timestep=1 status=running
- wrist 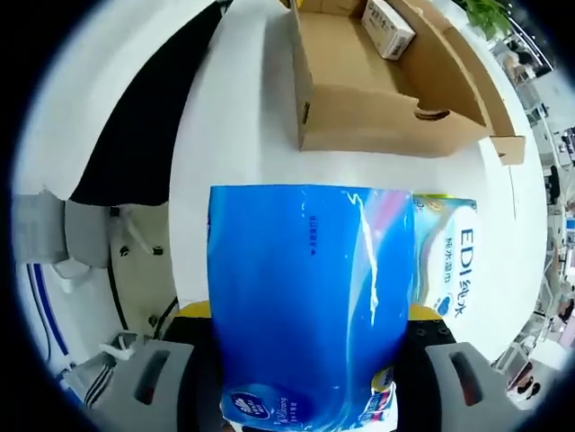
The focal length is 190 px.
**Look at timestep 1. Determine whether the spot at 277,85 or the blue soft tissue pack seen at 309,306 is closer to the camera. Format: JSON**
{"value": "blue soft tissue pack seen at 309,306"}

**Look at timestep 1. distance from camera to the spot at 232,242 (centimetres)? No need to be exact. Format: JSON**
{"value_cm": 6}

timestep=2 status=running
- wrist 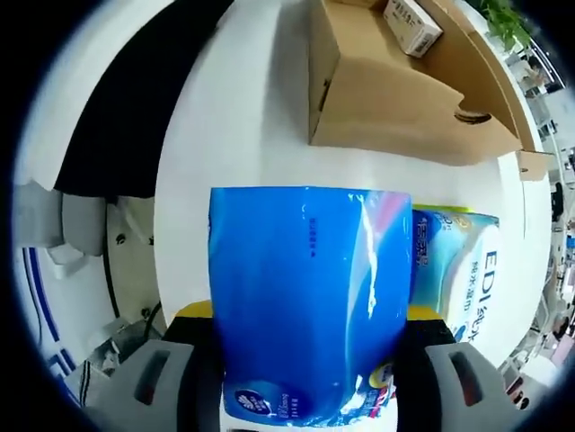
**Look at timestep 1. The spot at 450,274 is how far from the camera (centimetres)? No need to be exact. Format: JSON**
{"value_cm": 10}

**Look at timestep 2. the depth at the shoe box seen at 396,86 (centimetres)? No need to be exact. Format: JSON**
{"value_cm": 6}

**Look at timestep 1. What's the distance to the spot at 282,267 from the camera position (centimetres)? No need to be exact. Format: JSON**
{"value_cm": 6}

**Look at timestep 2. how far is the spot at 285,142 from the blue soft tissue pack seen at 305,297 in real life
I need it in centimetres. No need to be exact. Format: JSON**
{"value_cm": 11}

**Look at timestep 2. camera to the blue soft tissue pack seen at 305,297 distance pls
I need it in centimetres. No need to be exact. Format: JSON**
{"value_cm": 6}

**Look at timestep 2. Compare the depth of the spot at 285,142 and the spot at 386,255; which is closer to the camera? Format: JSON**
{"value": "spot at 386,255"}

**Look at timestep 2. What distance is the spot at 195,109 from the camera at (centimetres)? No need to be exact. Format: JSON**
{"value_cm": 13}

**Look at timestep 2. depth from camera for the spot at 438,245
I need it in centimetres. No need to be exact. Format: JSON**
{"value_cm": 9}

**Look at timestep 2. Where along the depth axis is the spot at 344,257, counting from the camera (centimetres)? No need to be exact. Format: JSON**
{"value_cm": 6}

